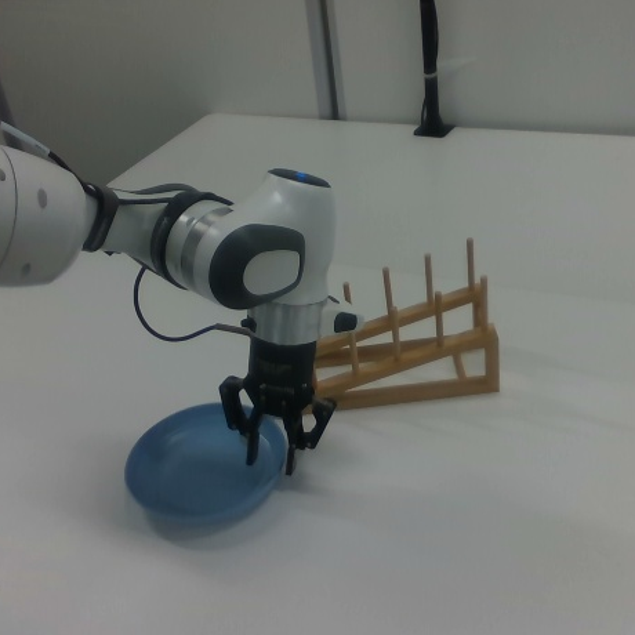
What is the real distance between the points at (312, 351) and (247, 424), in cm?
12.5
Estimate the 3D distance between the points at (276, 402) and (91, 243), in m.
0.28
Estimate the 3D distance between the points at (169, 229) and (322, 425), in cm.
28.7
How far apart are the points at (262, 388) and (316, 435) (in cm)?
8.1
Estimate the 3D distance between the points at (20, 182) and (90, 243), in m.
0.19
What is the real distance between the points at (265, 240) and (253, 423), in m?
0.26
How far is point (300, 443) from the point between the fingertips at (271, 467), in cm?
5.7
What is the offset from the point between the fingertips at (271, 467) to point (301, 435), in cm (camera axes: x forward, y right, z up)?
-2.4, 3.7, 4.2
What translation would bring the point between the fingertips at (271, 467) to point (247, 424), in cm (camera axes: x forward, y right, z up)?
-2.5, -2.6, 5.5
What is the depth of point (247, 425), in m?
0.98
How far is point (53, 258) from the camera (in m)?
0.65
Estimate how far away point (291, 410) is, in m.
0.95
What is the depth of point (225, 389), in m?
0.97
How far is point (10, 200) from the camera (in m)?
0.61
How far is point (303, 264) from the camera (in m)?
0.86
